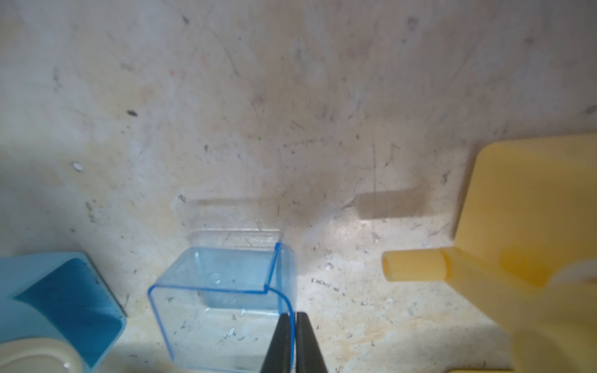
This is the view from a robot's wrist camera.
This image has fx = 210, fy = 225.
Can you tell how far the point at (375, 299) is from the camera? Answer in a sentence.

The point at (375, 299) appears at a camera distance of 11.6 cm.

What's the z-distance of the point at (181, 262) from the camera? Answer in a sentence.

Seen from the camera, the point at (181, 262) lies at a depth of 10.4 cm.

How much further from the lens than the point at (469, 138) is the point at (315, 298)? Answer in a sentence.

Relative to the point at (469, 138), the point at (315, 298) is further back by 3.8 cm.

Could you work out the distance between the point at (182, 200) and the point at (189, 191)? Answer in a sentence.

The vector from the point at (182, 200) to the point at (189, 191) has a length of 0.6 cm.

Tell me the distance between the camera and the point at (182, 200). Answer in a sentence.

The point at (182, 200) appears at a camera distance of 9.6 cm.

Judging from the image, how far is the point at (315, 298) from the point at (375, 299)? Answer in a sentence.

The distance of the point at (315, 298) from the point at (375, 299) is about 3.3 cm.

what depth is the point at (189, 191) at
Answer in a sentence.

The point at (189, 191) lies at roughly 9.4 cm from the camera.

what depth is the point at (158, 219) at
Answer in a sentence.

In this image, the depth of the point at (158, 219) is roughly 10.1 cm.

